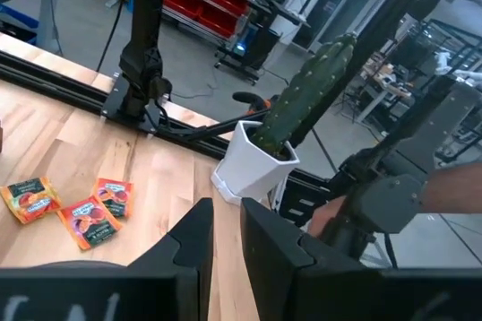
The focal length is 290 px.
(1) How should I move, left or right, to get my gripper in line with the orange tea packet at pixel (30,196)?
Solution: left
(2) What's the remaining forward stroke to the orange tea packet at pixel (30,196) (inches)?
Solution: 11.0
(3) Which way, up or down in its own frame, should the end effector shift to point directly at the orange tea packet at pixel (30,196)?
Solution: down
